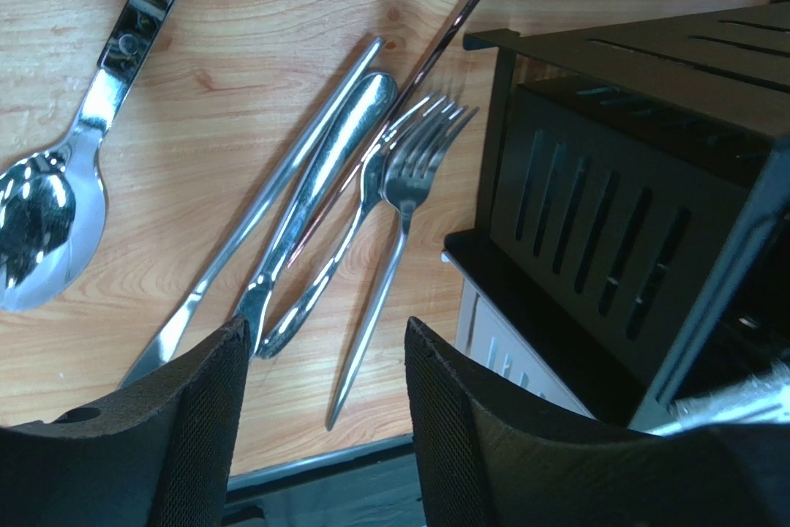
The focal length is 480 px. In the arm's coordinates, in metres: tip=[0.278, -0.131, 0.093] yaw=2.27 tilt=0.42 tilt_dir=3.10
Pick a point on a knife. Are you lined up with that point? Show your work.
Knife: pixel (315, 203)
Going straight down, the gripper lands at: (273, 209)
Gap right in the image ~ 0.020 m
Gap up in the image ~ 0.002 m
Image right, in the arm's axes = (cos(yaw), sin(yaw)) = (cos(2.27), sin(2.27)) = (-0.644, 0.765)
Image up, in the arm's axes = (-sin(yaw), cos(yaw)) = (-0.765, -0.644)
Move = gap right * image right + gap up * image up = 0.020 * (-0.644, 0.765) + 0.002 * (-0.765, -0.644) = (-0.014, 0.014) m
New position = tip + move = (0.278, -0.131) + (-0.014, 0.014) = (0.264, -0.117) m
Distance to move = sqrt((-0.014)**2 + 0.014**2) = 0.01980 m
Lined up (within 0.02 m)? 0.01980 < 0.02, so yes
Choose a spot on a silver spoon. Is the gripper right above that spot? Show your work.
Silver spoon: pixel (25, 236)
Going straight down, the gripper lands at: (273, 209)
Gap right in the image ~ -0.094 m
Gap up in the image ~ 0.014 m (measured parallel to the ground, though from here the point appears below the landing spot)
Image right, in the arm's axes = (cos(yaw), sin(yaw)) = (cos(2.27), sin(2.27)) = (-0.644, 0.765)
Image up, in the arm's axes = (-sin(yaw), cos(yaw)) = (-0.765, -0.644)
Move = gap right * image right + gap up * image up = -0.094 * (-0.644, 0.765) + 0.014 * (-0.765, -0.644) = (0.050, -0.081) m
New position = tip + move = (0.278, -0.131) + (0.050, -0.081) = (0.328, -0.212) m
Distance to move = sqrt(0.050**2 + (-0.081)**2) = 0.095 m
Lined up (within 0.02 m)? 0.095 >= 0.02, so no
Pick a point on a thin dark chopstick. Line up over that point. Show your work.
Thin dark chopstick: pixel (431, 61)
Going straight down, the gripper lands at: (273, 209)
Gap right in the image ~ 0.070 m
Gap up in the image ~ 0.063 m
Image right, in the arm's axes = (cos(yaw), sin(yaw)) = (cos(2.27), sin(2.27)) = (-0.644, 0.765)
Image up, in the arm's axes = (-sin(yaw), cos(yaw)) = (-0.765, -0.644)
Move = gap right * image right + gap up * image up = 0.070 * (-0.644, 0.765) + 0.063 * (-0.765, -0.644) = (-0.093, 0.013) m
New position = tip + move = (0.278, -0.131) + (-0.093, 0.013) = (0.185, -0.118) m
Distance to move = sqrt((-0.093)**2 + 0.013**2) = 0.094 m
Lined up before moving (within 0.02 m)? 0.094 >= 0.02, so no
